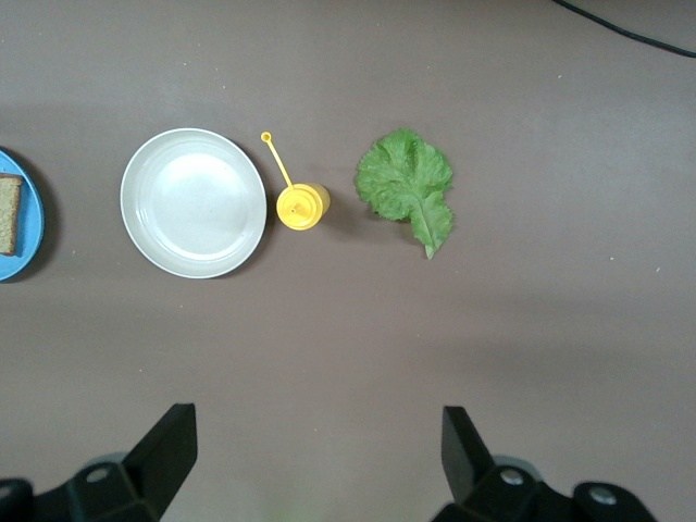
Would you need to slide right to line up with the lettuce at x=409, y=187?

yes

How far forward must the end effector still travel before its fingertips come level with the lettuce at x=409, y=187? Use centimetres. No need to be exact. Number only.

40

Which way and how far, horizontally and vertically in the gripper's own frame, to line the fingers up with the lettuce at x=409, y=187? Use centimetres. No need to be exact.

right 9, up 11

